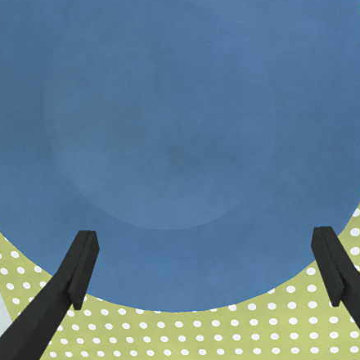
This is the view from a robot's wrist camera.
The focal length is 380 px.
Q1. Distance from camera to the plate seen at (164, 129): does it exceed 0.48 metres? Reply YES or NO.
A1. NO.

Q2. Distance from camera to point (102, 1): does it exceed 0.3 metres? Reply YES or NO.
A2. NO.

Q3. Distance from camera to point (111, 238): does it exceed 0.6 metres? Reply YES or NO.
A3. NO.

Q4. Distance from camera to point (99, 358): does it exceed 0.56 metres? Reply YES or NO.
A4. NO.

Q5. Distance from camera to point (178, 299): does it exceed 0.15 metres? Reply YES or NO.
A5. YES.

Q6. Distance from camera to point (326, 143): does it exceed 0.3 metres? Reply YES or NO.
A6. NO.

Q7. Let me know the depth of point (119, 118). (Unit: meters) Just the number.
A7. 0.233

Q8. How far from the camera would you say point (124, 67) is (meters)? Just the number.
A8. 0.221

